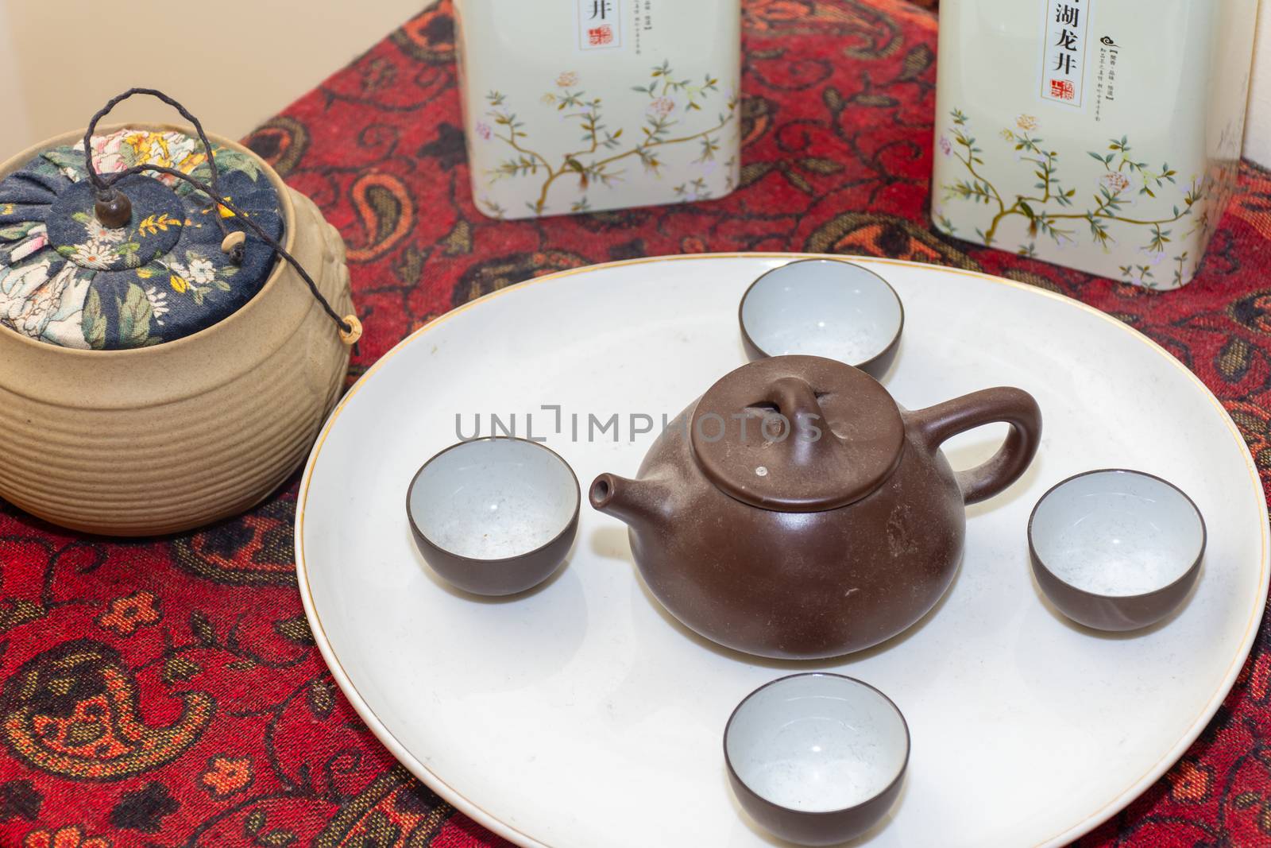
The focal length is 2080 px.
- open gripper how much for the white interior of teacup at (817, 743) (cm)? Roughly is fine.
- 6 cm
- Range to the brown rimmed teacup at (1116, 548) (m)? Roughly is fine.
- 0.75 m
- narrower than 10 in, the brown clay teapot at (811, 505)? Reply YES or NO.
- YES
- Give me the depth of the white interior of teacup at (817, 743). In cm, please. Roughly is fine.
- 70 cm
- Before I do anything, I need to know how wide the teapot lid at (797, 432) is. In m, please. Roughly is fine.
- 0.07 m
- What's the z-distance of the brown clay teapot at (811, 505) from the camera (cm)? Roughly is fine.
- 68 cm
